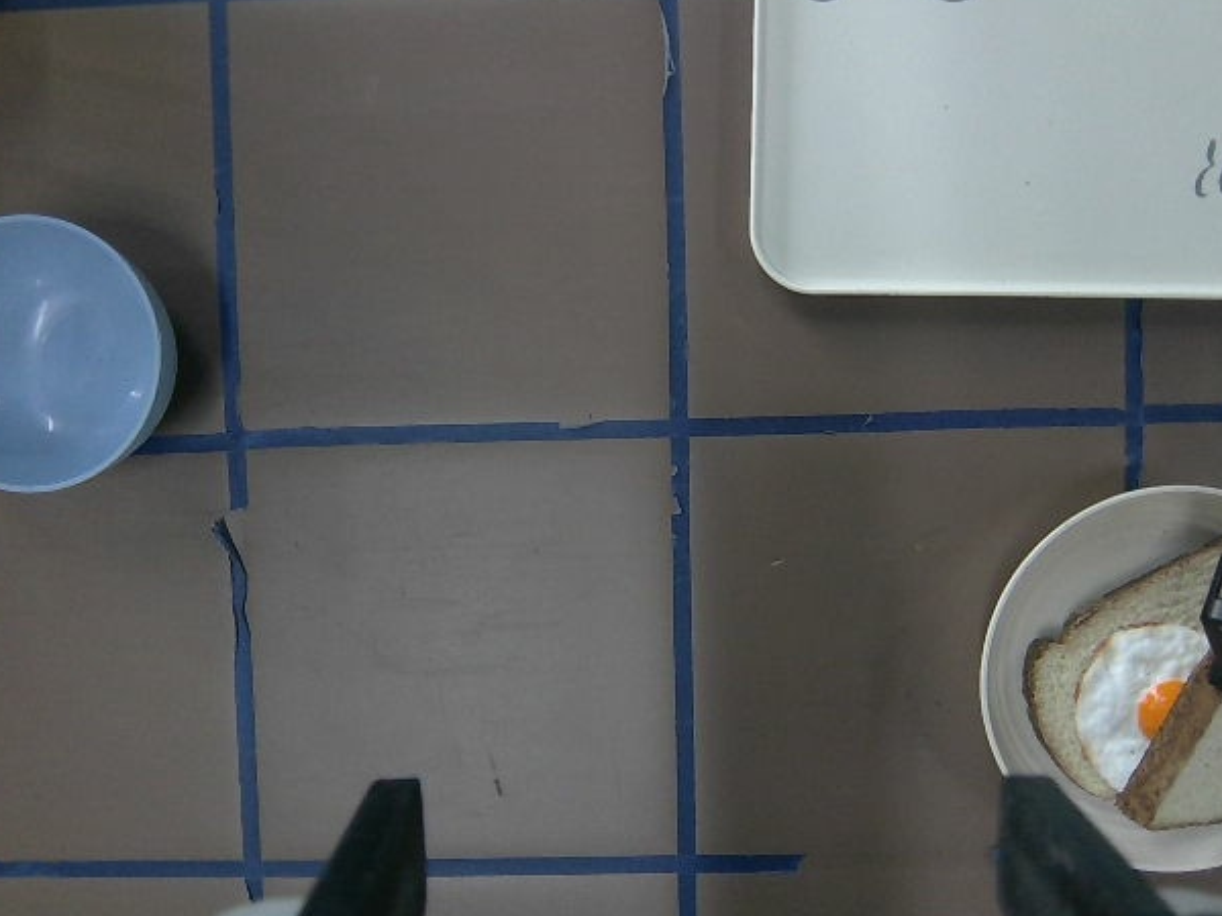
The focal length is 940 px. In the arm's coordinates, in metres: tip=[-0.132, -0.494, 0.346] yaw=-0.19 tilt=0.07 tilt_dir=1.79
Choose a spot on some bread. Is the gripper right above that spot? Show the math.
Bread: pixel (1169, 592)
Spot straight below the gripper: (672, 543)
Offset right in the picture ≈ 0.255 m
Offset up in the picture ≈ -0.024 m
Picture right, in the arm's axes = (cos(yaw), sin(yaw)) = (cos(-0.19), sin(-0.19)) = (0.982, -0.189)
Picture up, in the arm's axes = (-sin(yaw), cos(yaw)) = (0.189, 0.982)
Move = offset right × picture right + offset up × picture up = 0.255 × (0.982, -0.189) + (-0.024) × (0.189, 0.982) = (0.246, -0.072) m
Target = tip + move = (-0.132, -0.494) + (0.246, -0.072) = (0.114, -0.566) m
Distance to move = √(0.246² + (-0.072)²) = 0.256 m
Lined up (within 0.02 m)? 0.256 ≥ 0.02, so no
